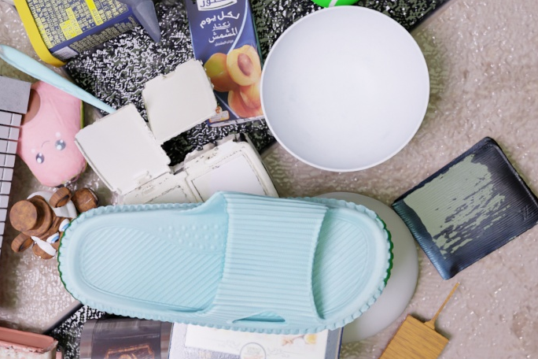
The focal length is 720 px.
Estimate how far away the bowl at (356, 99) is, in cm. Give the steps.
Edges: (261, 88), (430, 88)
Actual span ~ 15.5 cm
Span in pixels = 430 - 261 = 169 px
Depth = focal length * actual span / span in pixels = 720 * 15.5 / 169 = 66.0 cm
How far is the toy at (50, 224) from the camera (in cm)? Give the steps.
Edges: (69, 188), (14, 251)
Actual span ~ 8.0 cm
Span in pixels = sqrt((69 - 14)**2 + (251 - 188)**2) = 84 px
Depth = focal length * actual span / span in pixels = 720 * 8.0 / 84 = 68.6 cm
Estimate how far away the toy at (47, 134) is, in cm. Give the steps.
Edges: (51, 85), (51, 187)
Actual span ~ 10.1 cm
Span in pixels = 187 - 85 = 102 px
Depth = focal length * actual span / span in pixels = 720 * 10.1 / 102 = 71.3 cm
